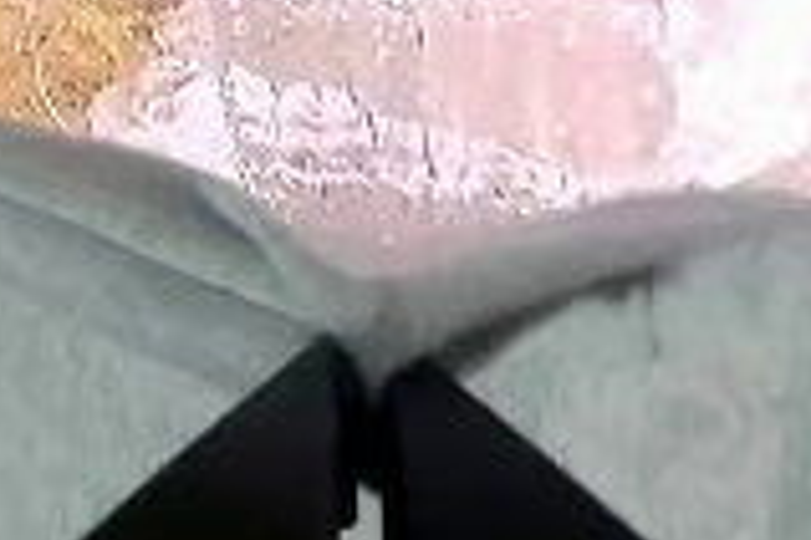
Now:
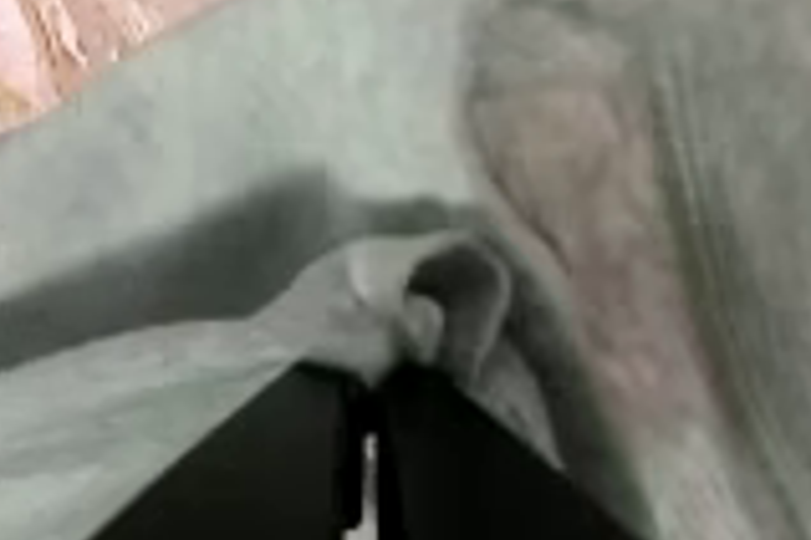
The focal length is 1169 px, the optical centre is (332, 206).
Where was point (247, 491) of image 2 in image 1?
on the gripper
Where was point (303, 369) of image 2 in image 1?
on the gripper
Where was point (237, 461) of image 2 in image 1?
on the gripper
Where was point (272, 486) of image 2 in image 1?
on the gripper
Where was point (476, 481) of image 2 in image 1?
on the gripper
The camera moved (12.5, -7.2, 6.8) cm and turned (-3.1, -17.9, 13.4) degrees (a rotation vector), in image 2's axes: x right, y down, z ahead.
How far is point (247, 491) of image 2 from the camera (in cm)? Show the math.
Same point in image 1: it moves with the camera, so can't triangulate
Depth ≈ 11.2 cm
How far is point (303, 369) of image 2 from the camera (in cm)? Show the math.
Same point in image 1: it moves with the camera, so can't triangulate
Depth ≈ 14.8 cm
